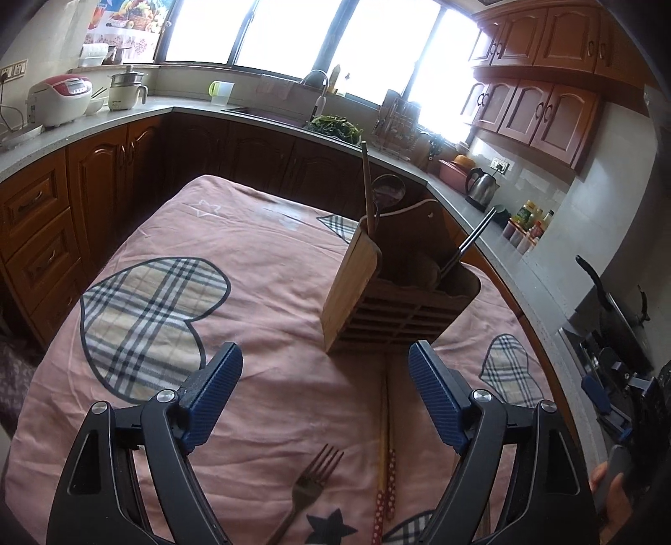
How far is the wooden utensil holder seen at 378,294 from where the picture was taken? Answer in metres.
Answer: Depth: 0.231 metres.
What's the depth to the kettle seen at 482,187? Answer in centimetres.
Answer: 122.9 centimetres, roughly.
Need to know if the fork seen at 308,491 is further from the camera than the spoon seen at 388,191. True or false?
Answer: False
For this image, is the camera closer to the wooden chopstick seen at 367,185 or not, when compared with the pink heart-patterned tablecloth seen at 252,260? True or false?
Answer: True
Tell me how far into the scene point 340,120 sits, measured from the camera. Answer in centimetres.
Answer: Somewhere near 130.5 centimetres.
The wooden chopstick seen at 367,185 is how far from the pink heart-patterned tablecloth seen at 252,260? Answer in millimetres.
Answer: Looks like 205 millimetres.
